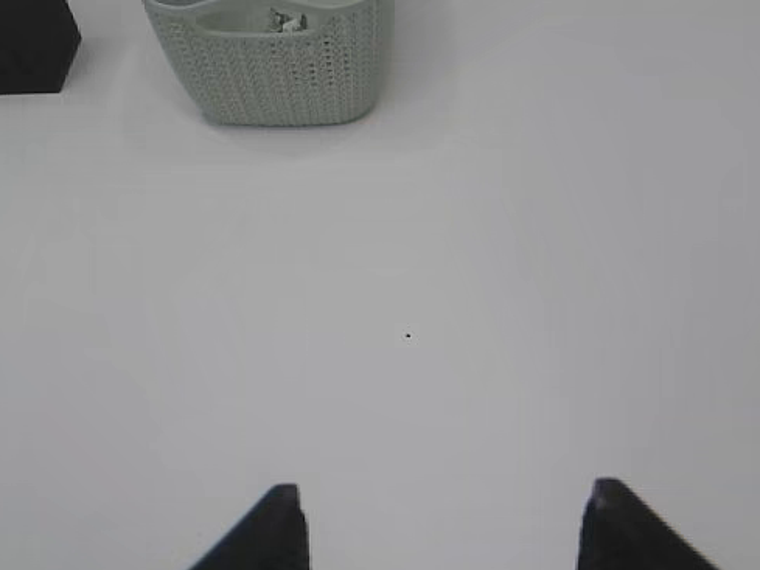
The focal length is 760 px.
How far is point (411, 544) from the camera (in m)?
0.345
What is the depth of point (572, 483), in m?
0.363
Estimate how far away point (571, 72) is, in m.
0.560
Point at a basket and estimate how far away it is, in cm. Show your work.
Position in the image: (249, 70)
Edges: (171, 62), (386, 62)
Size in the image = 386 - 171 = 215 px
Real size ≈ 13.3 cm
Depth = focal length · real size / size in the image = 760 · 13.3 / 215 = 47.0 cm
